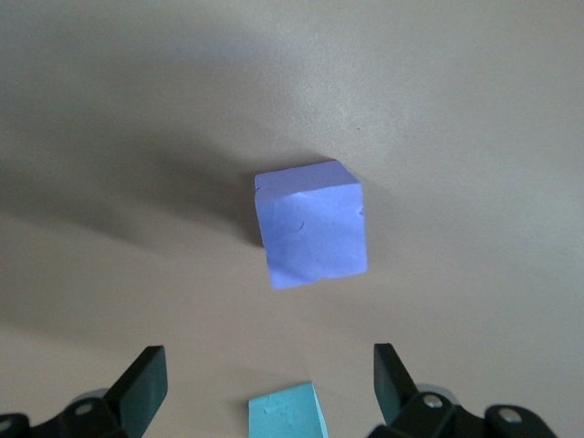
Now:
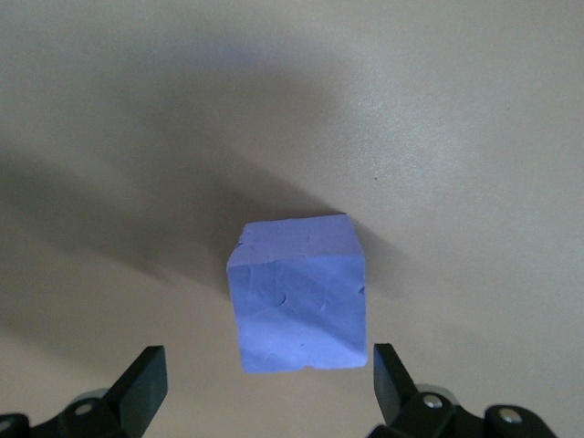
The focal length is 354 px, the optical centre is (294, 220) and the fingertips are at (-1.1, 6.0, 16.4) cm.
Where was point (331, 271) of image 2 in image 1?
[337, 198]
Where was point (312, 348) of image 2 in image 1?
[325, 262]
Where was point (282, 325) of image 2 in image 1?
[301, 246]
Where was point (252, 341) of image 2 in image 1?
[278, 262]
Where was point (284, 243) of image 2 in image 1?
[294, 183]
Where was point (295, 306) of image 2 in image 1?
[311, 230]
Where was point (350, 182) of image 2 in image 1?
[338, 134]
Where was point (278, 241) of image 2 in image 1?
[289, 182]
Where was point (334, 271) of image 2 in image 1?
[339, 198]
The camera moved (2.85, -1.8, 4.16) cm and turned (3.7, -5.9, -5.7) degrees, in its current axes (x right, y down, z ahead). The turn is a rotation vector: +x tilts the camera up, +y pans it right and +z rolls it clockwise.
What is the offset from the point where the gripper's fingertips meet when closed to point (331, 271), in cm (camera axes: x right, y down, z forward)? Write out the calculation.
Same point in image 1: (337, 198)
Lens distortion: small
With the camera's turn undone = (337, 198) rotated by (-3.7, 5.9, 5.7) degrees = (375, 227)
Parallax in x = 375 − 331 = 44 px
Pixels from centre = 375 − 294 = 81 px
Depth = (focal length × move right − pixels from centre × move ahead) / parallax = (354 × 2.85 − 81 × 4.16) / 44 = (1008.9 − 336.96) / 44 = 671.94 / 44 = 15.3 cm
Right of the camera = (x − centre x) × depth / focal length = (331 − 294) × 15.3 / 354 = 1.6 cm
Down from the camera = (y − centre y) × depth / focal length = (271 − 220) × 15.3 / 354 = 2.2 cm
Offset = (right, down, depth) − fingertips = (1.6, 2.2, 15.3) − (-1.1, 6.0, 16.4) = (2.7, -3.8, -1.1) cm
Would the fingertips close on that exact spot? no
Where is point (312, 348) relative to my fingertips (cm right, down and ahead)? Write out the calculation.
Same point in image 1: (325, 262)
Lens distortion: small
With the camera's turn undone = (325, 262) rotated by (-3.7, 5.9, 5.7) degrees = (357, 291)
Parallax in y = 291 − 348 = -57 px
Pixels from centre = 291 − 220 = 71 px
Depth = (focal length × move down − pixels from centre × move ahead) / parallax = (354 × (-1.8) − 71 × 4.16) / (-57) = (-637.2 − 295.36) / (-57) = -932.56 / (-57) = 16.4 cm
Right of the camera = (x − centre x) × depth / focal length = (312 − 294) × 16.4 / 354 = 0.8 cm
Down from the camera = (y − centre y) × depth / focal length = (348 − 220) × 16.4 / 354 = 5.9 cm
Offset = (right, down, depth) − fingertips = (0.8, 5.9, 16.4) − (-1.1, 6.0, 16.4) = (1.9, -0.1, 0.0) cm
Would the fingertips close on that exact spot? yes
